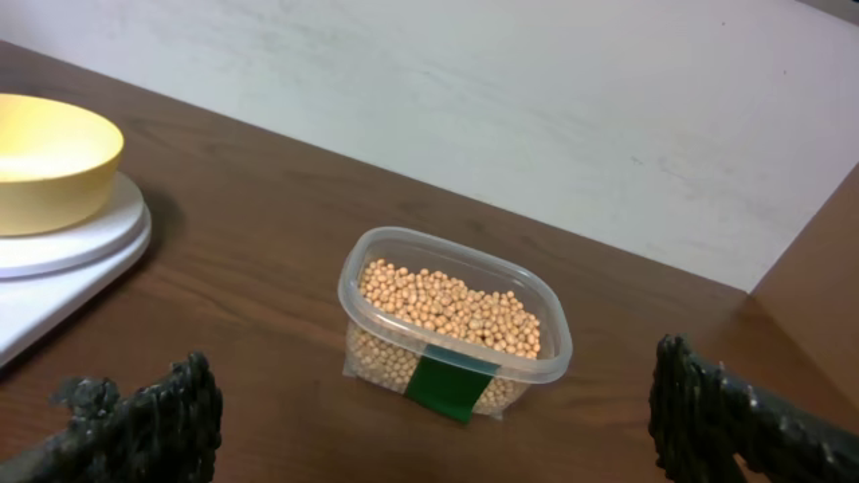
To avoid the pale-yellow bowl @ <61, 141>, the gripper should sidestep right.
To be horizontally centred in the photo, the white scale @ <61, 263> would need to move right.
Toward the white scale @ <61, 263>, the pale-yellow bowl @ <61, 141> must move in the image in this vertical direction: down.
